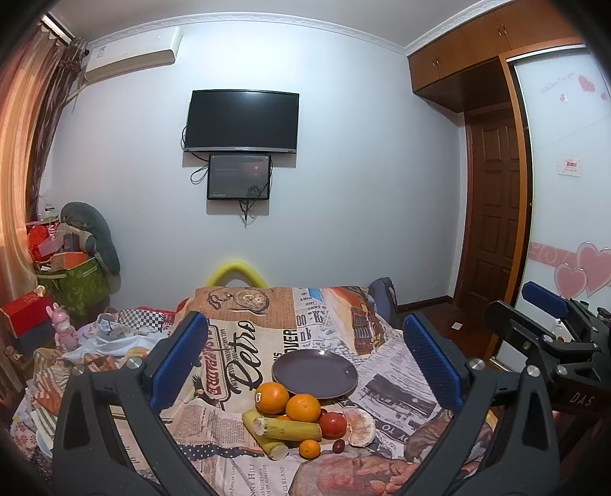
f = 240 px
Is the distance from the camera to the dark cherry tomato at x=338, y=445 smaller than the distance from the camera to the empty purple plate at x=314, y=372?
Yes

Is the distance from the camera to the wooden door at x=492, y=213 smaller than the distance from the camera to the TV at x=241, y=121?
No

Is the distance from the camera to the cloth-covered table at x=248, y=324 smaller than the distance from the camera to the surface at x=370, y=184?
Yes

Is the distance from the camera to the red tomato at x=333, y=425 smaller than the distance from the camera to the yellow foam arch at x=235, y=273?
Yes

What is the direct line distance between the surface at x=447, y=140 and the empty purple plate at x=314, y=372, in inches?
Approx. 91.4in

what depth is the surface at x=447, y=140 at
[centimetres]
Approx. 183.0cm

